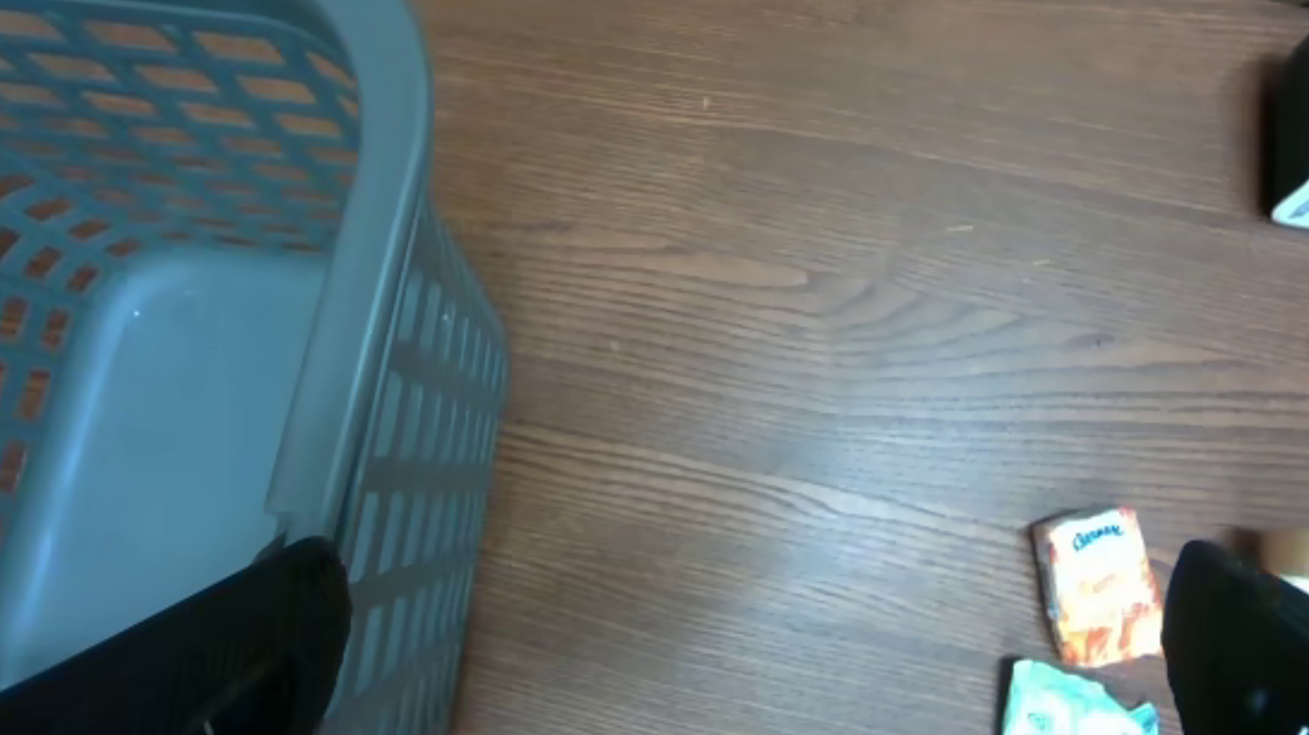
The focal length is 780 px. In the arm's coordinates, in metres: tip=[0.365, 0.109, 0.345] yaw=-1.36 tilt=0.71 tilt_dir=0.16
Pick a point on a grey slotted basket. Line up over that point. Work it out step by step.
Grey slotted basket: pixel (337, 282)
Going straight down, the gripper lands at: (715, 528)
Offset right in the picture ≈ -0.088 m
Offset up in the picture ≈ 0.058 m
Picture right, in the arm's axes = (cos(yaw), sin(yaw)) = (cos(-1.36), sin(-1.36)) = (0.209, -0.978)
Picture up, in the arm's axes = (-sin(yaw), cos(yaw)) = (0.978, 0.209)
Move = offset right × picture right + offset up × picture up = -0.088 × (0.209, -0.978) + 0.058 × (0.978, 0.209) = (0.038, 0.098) m
Goal = tip + move = (0.365, 0.109) + (0.038, 0.098) = (0.403, 0.207) m
Length of the move = √(0.038² + 0.098²) = 0.105 m
Lined up before moving (within 0.02 m)? 0.105 ≥ 0.02, so no
